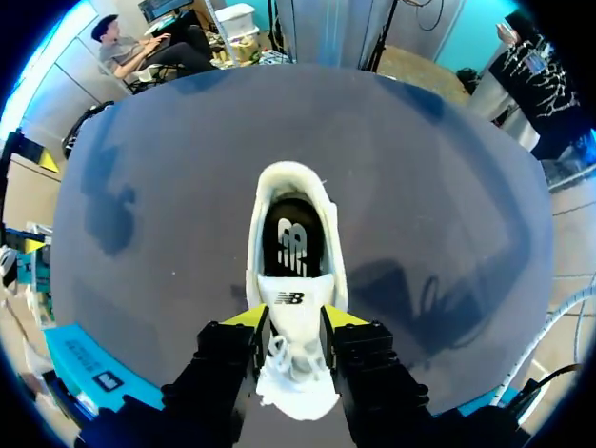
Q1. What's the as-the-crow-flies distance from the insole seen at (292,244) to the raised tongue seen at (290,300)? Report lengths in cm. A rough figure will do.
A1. roughly 7cm

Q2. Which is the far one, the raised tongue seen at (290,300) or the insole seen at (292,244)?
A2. the insole

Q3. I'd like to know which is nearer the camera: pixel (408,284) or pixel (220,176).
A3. pixel (408,284)

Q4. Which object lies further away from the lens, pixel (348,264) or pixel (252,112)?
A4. pixel (252,112)

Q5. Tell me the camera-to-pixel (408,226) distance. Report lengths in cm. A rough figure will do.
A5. roughly 24cm

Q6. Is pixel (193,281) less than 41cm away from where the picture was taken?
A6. yes

